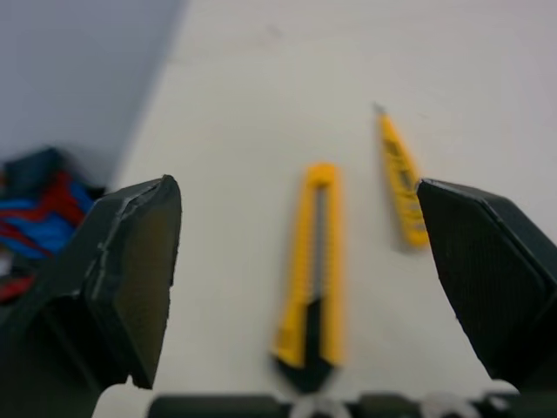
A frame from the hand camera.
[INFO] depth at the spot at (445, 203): 8.5 centimeters.
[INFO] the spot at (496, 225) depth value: 6.6 centimeters.
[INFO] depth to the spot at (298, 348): 18.0 centimeters.
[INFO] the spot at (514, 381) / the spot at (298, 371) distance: 12.6 centimeters.
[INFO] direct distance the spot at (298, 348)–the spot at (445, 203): 12.5 centimeters.
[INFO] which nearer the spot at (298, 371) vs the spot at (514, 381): The spot at (514, 381).
